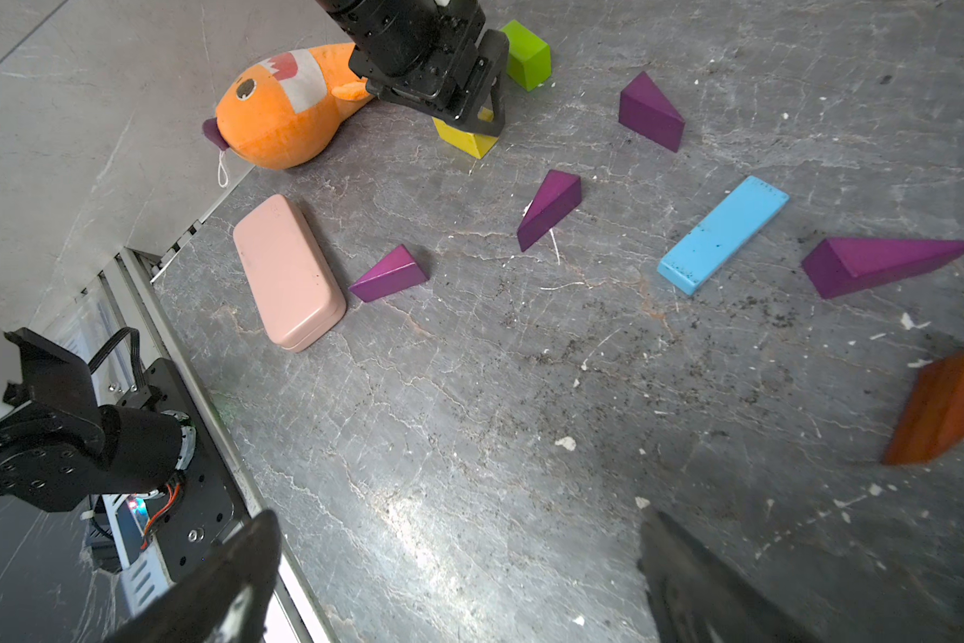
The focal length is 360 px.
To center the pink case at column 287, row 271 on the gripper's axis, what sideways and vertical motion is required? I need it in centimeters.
Left by 17.0 cm, down by 2.6 cm

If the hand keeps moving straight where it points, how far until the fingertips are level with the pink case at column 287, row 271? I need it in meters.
Approximately 0.256 m

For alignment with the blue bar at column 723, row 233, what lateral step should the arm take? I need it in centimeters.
Right by 17.1 cm

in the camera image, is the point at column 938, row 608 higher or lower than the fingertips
Lower

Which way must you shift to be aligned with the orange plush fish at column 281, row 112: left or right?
Left

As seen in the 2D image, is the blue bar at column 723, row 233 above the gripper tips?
Yes

